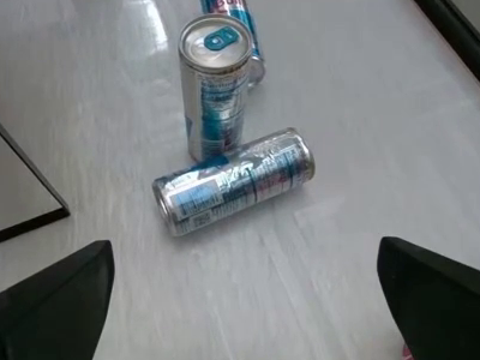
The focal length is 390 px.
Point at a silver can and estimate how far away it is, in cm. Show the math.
Pixel: (234, 181)
Opposite edges: (161, 210), (310, 151)
Apparent size = √((310 − 161)² + (210 − 151)²) = 160 px
True size ≈ 13.5 cm
Distance from the camera = focal length × true size ÷ apparent size = 390 × 13.5 ÷ 160 = 32.9 cm
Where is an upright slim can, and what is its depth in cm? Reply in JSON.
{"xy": [216, 84], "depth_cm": 27.4}
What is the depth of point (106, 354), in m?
0.31
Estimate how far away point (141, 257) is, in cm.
34.1
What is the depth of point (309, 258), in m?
0.34
